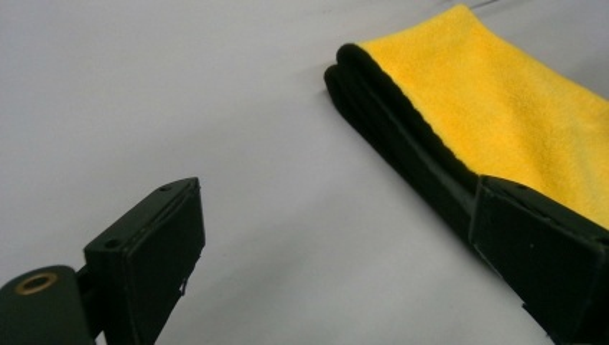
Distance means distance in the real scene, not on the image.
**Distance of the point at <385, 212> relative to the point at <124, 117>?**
16.2 cm

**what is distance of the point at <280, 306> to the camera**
13.9 cm

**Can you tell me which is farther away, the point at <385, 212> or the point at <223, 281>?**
the point at <385, 212>

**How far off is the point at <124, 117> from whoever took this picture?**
18.4 cm

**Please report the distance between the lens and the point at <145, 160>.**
17.0 cm

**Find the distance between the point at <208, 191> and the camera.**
16.5 cm

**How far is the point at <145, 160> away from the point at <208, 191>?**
4.0 cm

